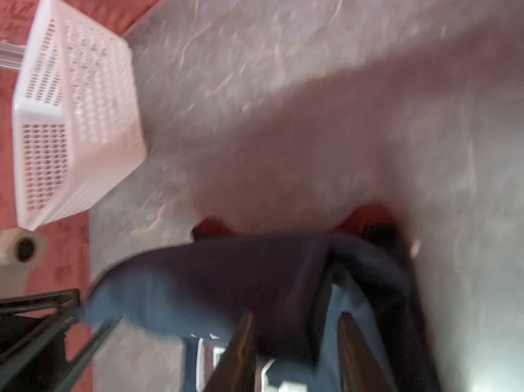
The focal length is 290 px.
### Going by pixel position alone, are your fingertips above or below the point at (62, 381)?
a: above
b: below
a: above

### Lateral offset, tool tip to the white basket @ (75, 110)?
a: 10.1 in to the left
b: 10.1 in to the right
a: 10.1 in to the left

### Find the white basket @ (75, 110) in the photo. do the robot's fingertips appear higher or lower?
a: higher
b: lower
b: lower

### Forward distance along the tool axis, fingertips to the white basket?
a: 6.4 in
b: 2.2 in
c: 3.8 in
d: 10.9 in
d: 10.9 in

